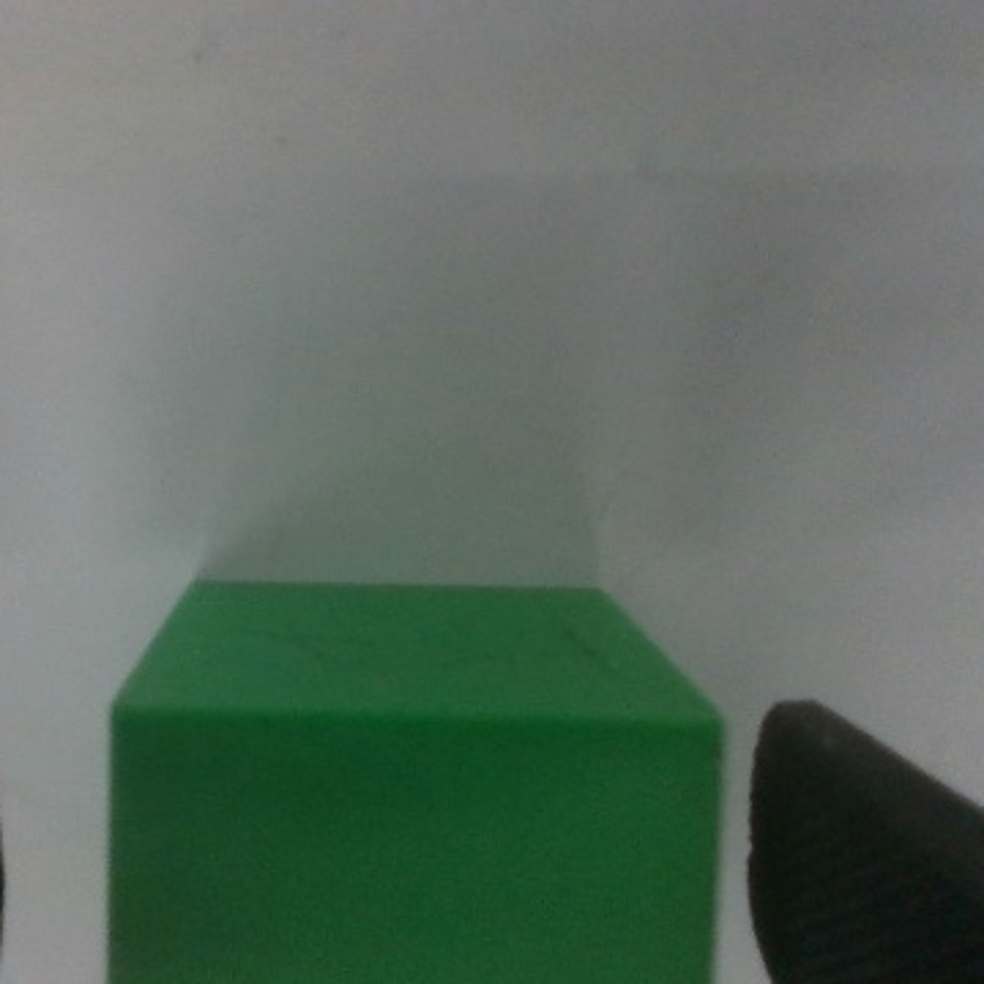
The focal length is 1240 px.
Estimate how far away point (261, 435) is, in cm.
15.9
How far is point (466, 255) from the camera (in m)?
0.16
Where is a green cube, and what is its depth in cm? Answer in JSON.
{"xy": [414, 796], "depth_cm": 10.9}
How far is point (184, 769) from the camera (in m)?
0.11
